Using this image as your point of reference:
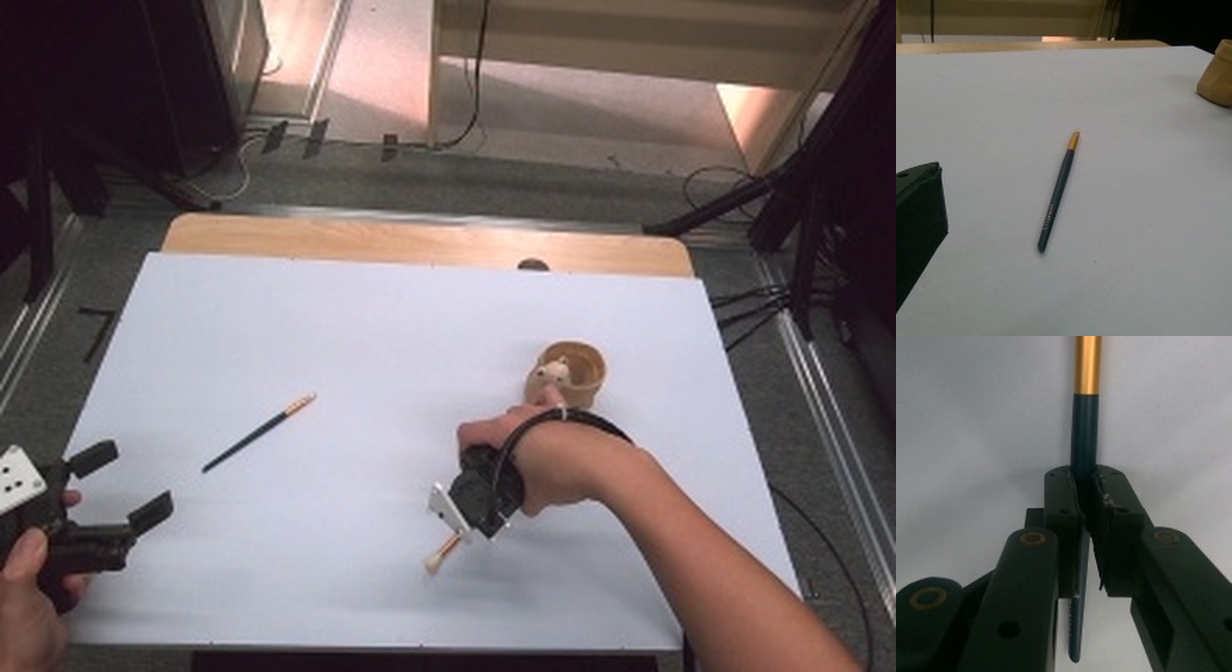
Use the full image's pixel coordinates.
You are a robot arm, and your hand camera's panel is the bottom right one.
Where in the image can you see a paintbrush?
(1087, 420)

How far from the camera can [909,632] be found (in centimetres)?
4.9

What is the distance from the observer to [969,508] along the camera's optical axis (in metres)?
0.104

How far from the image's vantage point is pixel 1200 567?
61mm

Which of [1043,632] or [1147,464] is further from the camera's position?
[1147,464]

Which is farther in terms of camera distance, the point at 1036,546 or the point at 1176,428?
the point at 1176,428

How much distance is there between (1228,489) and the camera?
10.5 cm

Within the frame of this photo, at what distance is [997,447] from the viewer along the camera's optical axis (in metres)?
0.096

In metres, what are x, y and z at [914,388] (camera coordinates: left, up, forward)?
(0.043, 0.034, 0.088)

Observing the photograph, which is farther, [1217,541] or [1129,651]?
[1129,651]

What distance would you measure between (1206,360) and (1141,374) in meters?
0.019

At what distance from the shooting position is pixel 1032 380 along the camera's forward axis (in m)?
0.089

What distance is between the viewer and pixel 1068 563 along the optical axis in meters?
0.076

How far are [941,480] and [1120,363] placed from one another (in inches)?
2.63

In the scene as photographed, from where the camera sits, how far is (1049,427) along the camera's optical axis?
9.5 centimetres

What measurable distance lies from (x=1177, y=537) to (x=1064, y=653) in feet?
0.293

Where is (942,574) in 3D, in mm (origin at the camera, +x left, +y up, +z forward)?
(45, -26, 113)

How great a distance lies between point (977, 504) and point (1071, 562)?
0.144ft
